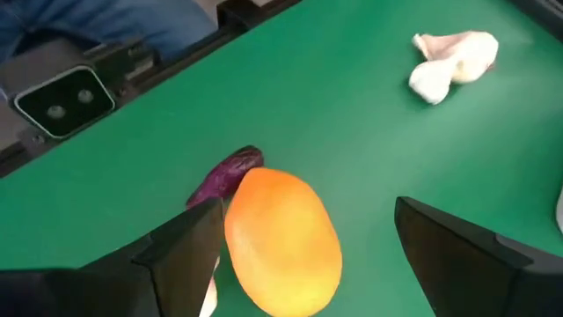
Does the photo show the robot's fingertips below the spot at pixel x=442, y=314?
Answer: no
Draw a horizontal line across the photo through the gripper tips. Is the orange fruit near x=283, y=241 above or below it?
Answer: below
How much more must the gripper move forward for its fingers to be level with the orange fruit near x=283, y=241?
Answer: 14 millimetres
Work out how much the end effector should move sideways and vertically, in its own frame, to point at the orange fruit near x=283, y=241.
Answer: 10 millimetres to the left / 26 millimetres down
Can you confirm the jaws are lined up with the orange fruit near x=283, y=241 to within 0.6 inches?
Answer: no
